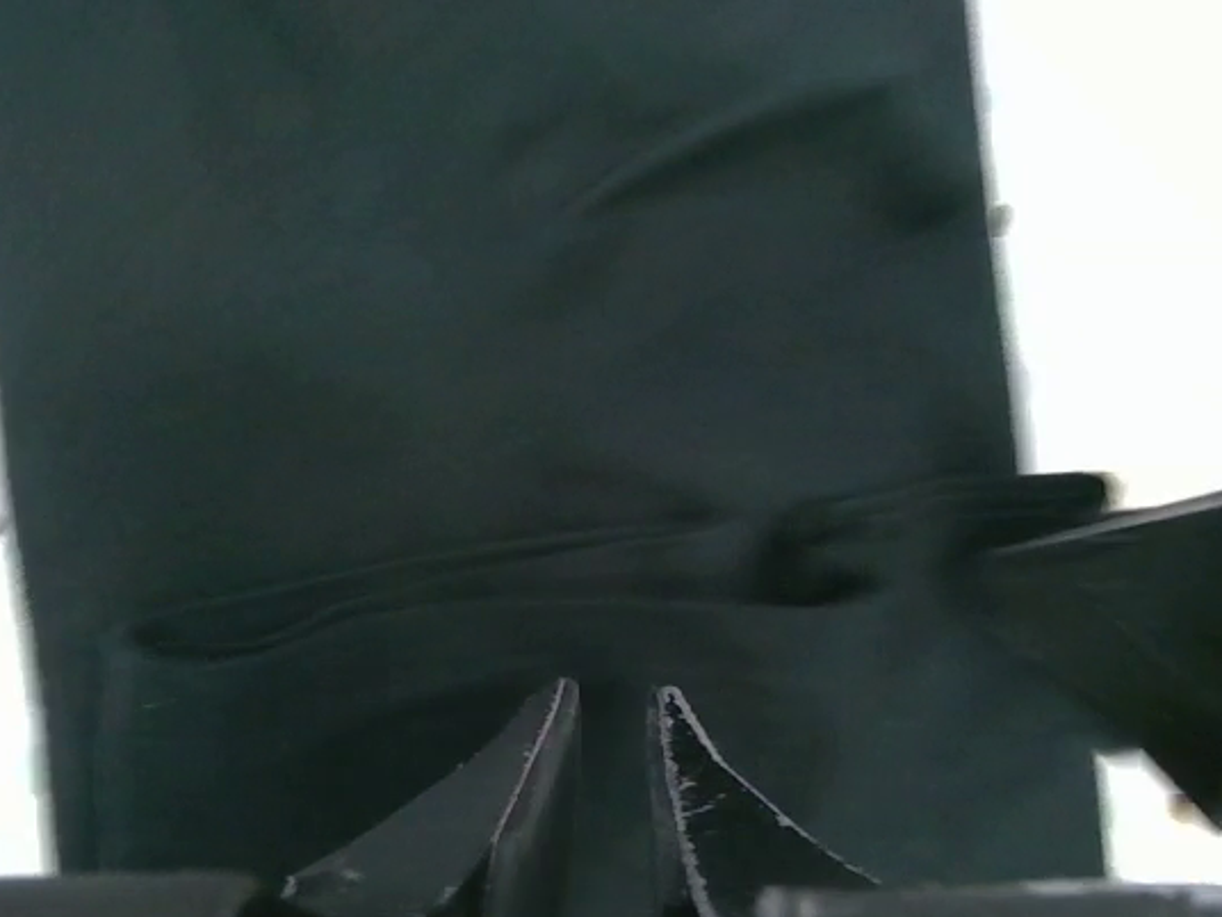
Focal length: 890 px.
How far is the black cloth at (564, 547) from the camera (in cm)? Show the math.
Real size ~ 19.6 cm
Edges: (21, 547), (958, 547)
Apparent size = 958 - 21 = 937 px
Distance = focal length * real size / apparent size = 890 * 19.6 / 937 = 18.6 cm
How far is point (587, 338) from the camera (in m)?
0.184
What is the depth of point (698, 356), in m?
0.197
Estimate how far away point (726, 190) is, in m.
0.202
